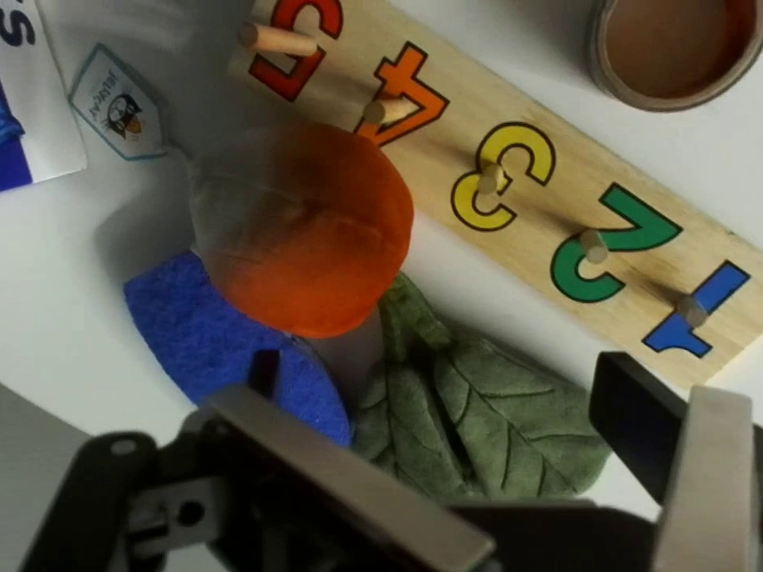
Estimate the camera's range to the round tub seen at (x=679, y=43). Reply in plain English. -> From the viewpoint of this photo, the round tub seen at (x=679, y=43) is 18.4 cm away.
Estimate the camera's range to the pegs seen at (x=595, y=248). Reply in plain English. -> From the viewpoint of this photo, the pegs seen at (x=595, y=248) is 19.1 cm away.
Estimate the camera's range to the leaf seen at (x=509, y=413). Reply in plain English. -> From the viewpoint of this photo, the leaf seen at (x=509, y=413) is 23.0 cm away.
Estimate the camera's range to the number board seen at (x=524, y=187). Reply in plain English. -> From the viewpoint of this photo, the number board seen at (x=524, y=187) is 21.1 cm away.
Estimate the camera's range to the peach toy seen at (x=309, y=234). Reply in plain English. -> From the viewpoint of this photo, the peach toy seen at (x=309, y=234) is 18.2 cm away.
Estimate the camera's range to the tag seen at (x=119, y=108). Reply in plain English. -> From the viewpoint of this photo, the tag seen at (x=119, y=108) is 25.5 cm away.
